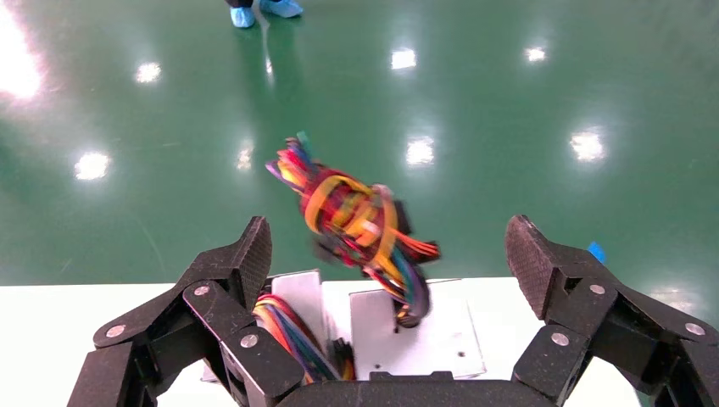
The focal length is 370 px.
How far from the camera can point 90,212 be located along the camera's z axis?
1.341m

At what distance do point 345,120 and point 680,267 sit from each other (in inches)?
53.14

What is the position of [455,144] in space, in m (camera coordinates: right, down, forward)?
(0.394, -0.265, 1.554)

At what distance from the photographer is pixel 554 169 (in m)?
1.486

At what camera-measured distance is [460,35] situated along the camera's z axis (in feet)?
6.630

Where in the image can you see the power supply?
[425, 331]

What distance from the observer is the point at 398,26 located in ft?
6.749

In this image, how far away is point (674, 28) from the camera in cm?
210.6

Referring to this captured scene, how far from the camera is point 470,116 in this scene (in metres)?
1.656

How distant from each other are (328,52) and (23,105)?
1.423 meters

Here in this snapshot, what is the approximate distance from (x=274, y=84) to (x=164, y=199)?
29.59 inches

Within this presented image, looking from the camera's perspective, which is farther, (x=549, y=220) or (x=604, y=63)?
(x=604, y=63)

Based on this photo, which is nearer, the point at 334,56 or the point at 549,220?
the point at 549,220

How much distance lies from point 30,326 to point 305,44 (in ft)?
6.107

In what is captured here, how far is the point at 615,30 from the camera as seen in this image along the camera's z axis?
6.812 feet

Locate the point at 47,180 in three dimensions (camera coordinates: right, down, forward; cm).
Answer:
(-121.7, -10.6, 141.9)

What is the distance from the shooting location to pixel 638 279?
4.008 ft
